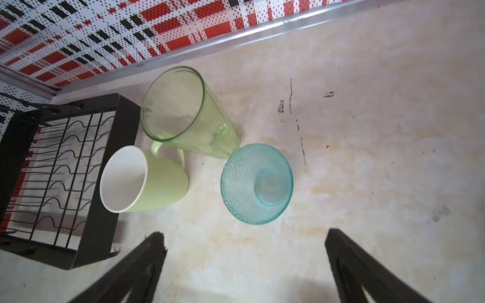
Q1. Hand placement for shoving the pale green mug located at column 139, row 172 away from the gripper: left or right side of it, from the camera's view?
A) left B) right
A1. B) right

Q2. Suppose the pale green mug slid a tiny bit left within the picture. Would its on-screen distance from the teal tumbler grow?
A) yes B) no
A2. A) yes

